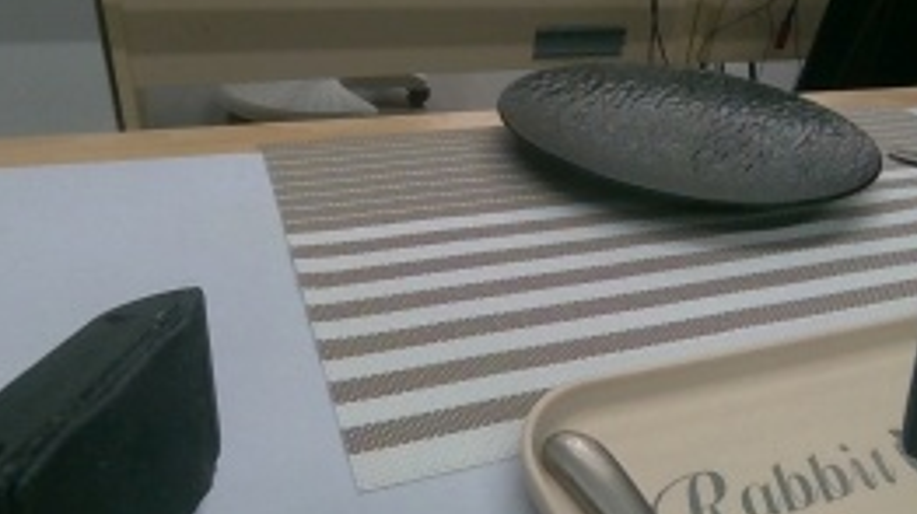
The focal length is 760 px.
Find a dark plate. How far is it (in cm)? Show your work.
Pixel: (691, 134)
Endpoints: (498, 107), (879, 161)
Size in pixels = sqrt((879 - 498)^2 + (161 - 107)^2) = 385 px
Physical size: about 20.2 cm
Distance = focal length * physical size / size in pixels = 760 * 20.2 / 385 = 39.9 cm
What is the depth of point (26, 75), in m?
1.215
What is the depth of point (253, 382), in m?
0.243
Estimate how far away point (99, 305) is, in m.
0.273
